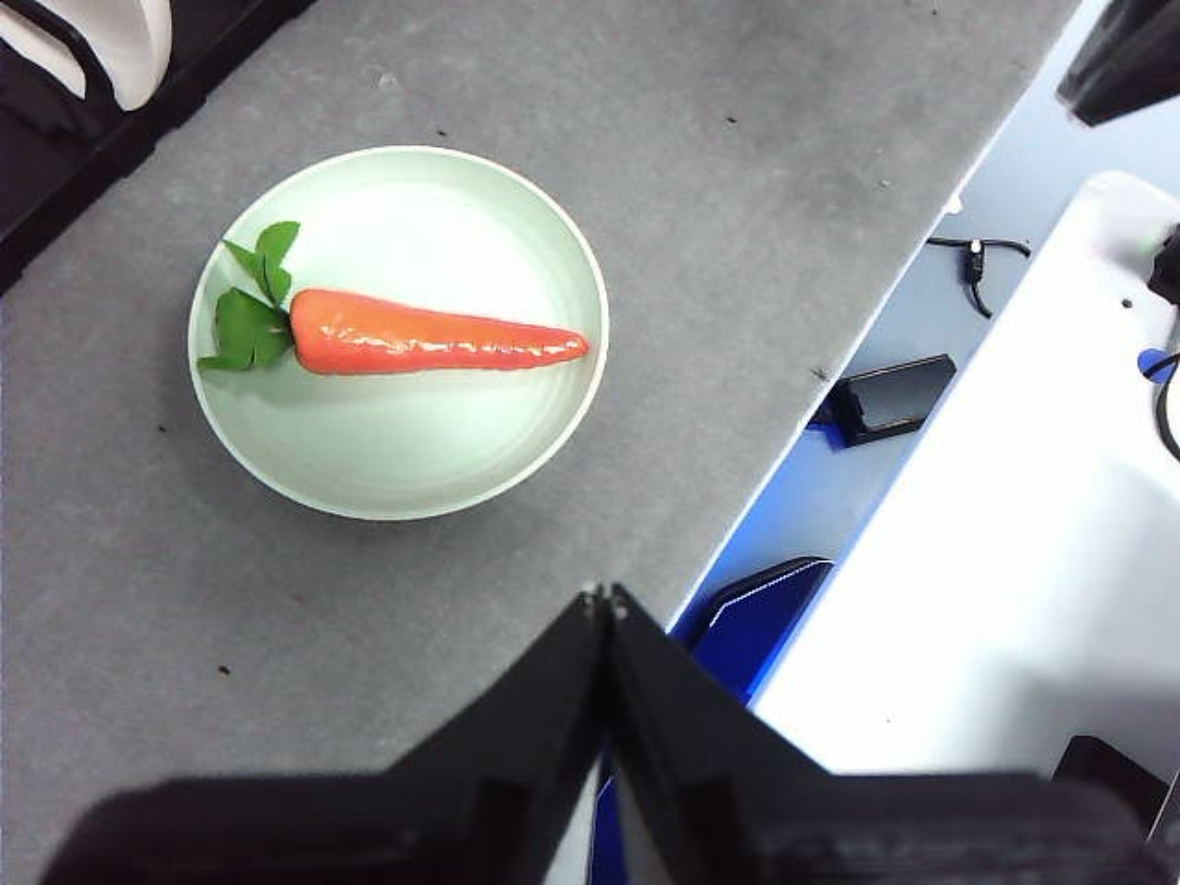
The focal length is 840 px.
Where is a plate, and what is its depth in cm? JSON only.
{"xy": [434, 445], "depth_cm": 41.4}
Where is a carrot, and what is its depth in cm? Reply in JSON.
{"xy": [434, 336], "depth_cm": 41.0}
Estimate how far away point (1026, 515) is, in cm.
41.6
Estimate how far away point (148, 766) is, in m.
0.363
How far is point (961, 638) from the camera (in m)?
0.395
